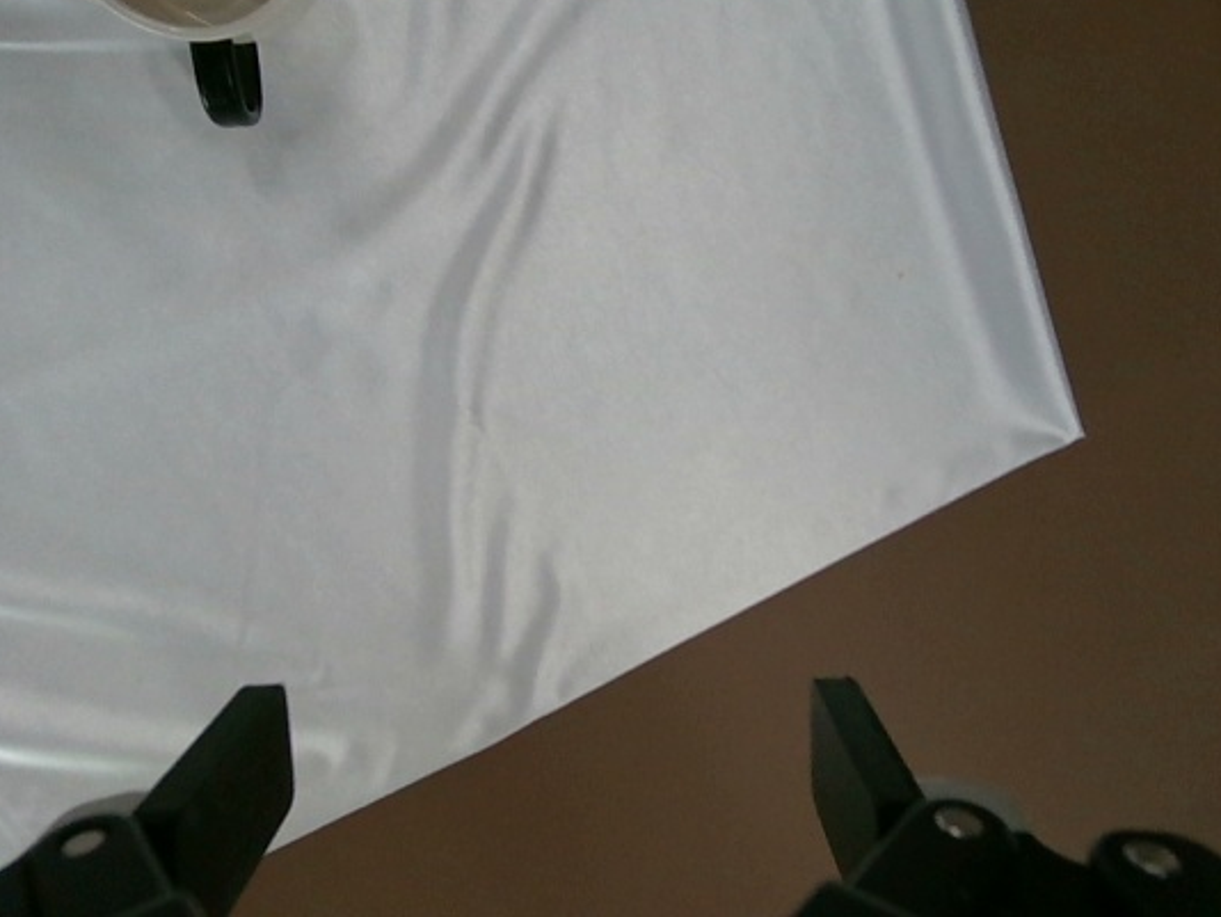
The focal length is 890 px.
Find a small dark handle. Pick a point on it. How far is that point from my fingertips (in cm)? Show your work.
Where the fingertips would meet: pixel (553, 694), depth ≈ 16.4 cm
Small dark handle: pixel (227, 69), depth ≈ 35.1 cm
Ahead = object depth − fingertip depth = 35.1 − 16.4 = 18.7 cm
Right of the fingertips ≈ -14.2 cm
Down from the fingertips ≈ -18.0 cm
Straight-line distance = √(ahead² + right² + down²) = √(18.7² + (-14.2)² + (-18.0)²) = 29.6 cm
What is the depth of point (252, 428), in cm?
45.7
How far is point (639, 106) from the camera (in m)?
0.451
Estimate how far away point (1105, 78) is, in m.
0.499
